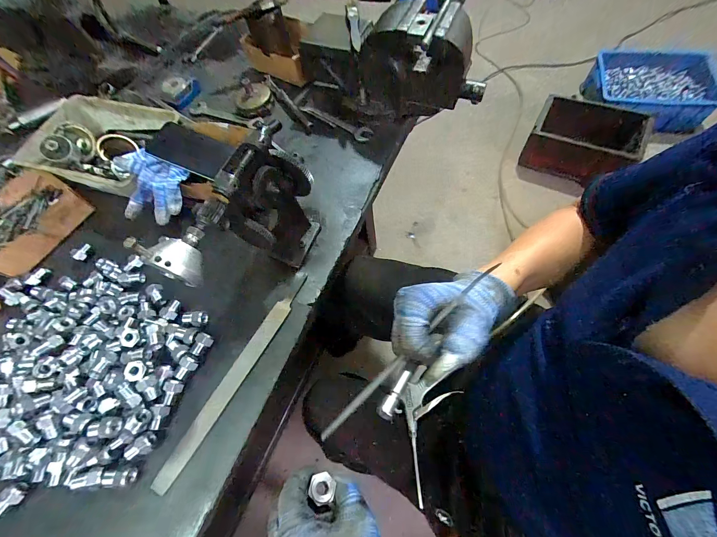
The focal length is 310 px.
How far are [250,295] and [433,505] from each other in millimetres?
395

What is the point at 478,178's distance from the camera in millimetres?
1285

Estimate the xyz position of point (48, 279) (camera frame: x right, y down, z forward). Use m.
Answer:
(-0.500, 0.017, 0.499)

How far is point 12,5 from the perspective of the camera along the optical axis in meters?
0.644

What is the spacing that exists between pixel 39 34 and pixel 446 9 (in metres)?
0.879

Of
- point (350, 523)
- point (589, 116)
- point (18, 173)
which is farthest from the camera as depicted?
point (589, 116)

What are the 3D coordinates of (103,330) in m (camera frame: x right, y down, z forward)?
(-0.337, 0.082, 0.410)

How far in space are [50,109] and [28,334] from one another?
51.8 cm

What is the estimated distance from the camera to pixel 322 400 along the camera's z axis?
0.569 m

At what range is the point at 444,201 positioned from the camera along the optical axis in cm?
122.5

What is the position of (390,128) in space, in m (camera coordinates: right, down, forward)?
(0.061, -0.271, 0.598)

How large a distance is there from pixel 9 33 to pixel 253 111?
1.972 ft

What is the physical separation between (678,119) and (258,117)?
1608mm

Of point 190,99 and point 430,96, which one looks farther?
point 190,99

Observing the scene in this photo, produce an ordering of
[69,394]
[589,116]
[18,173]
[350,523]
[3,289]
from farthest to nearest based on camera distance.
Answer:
[589,116]
[18,173]
[3,289]
[69,394]
[350,523]

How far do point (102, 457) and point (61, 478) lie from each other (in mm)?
50

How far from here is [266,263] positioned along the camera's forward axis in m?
0.461

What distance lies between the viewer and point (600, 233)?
293mm

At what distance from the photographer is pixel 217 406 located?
0.389m

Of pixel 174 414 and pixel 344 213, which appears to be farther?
pixel 344 213

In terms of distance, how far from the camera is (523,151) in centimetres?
120.0

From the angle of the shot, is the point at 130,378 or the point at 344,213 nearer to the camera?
the point at 130,378

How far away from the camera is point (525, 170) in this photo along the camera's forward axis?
122.1 centimetres
